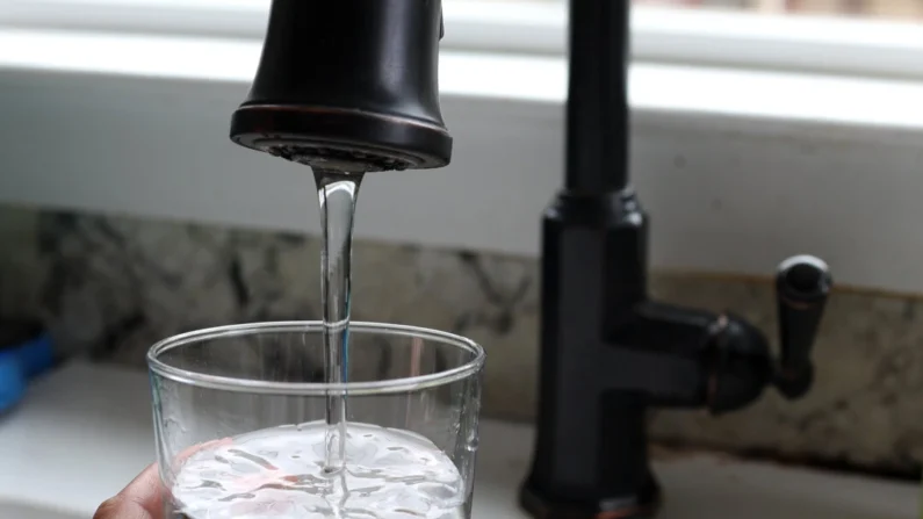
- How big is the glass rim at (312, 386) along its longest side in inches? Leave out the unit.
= 3.7
